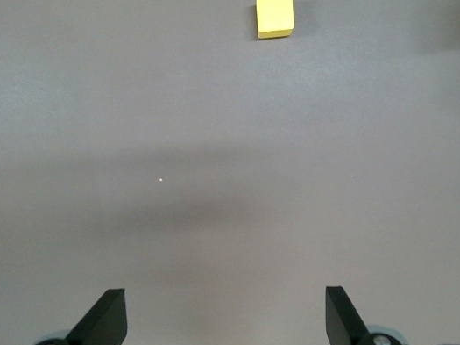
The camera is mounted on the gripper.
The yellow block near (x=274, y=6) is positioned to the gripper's right.
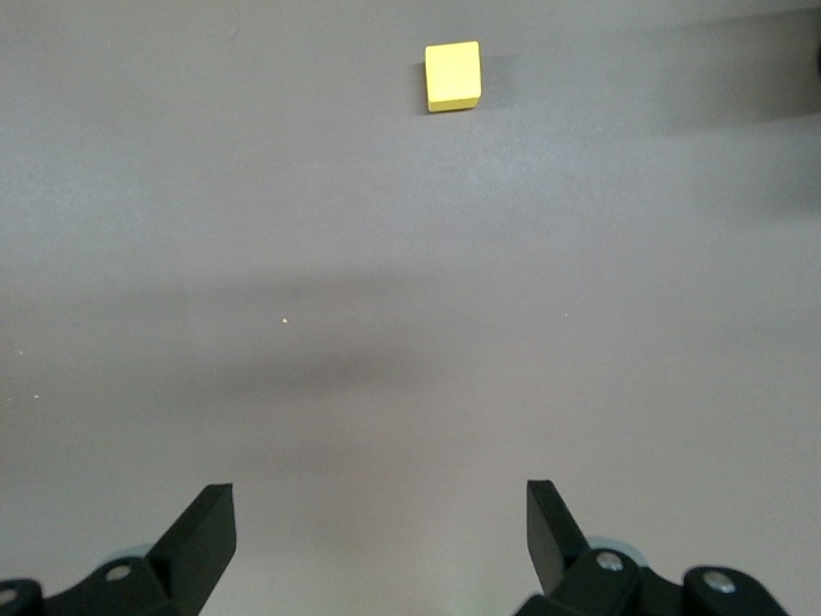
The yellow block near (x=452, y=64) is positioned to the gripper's right.
